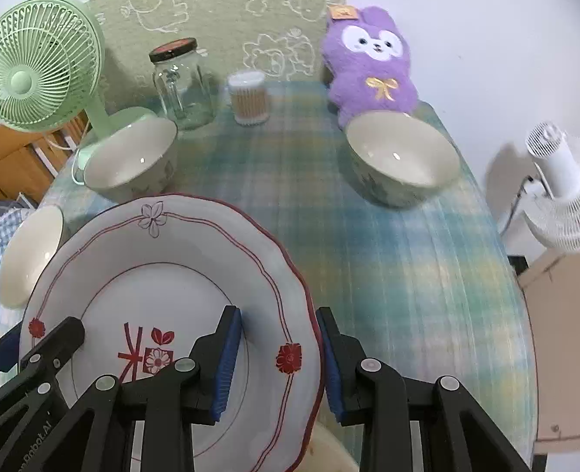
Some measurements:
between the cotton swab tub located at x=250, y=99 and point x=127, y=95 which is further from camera point x=127, y=95
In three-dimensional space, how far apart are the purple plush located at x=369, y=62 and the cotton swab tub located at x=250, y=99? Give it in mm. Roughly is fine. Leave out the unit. 175
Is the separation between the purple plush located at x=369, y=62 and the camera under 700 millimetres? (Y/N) Y
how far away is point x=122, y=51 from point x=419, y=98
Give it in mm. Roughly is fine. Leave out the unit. 592
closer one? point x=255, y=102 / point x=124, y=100 point x=255, y=102
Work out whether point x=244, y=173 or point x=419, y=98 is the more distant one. point x=419, y=98
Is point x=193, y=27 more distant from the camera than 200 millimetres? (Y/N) Y
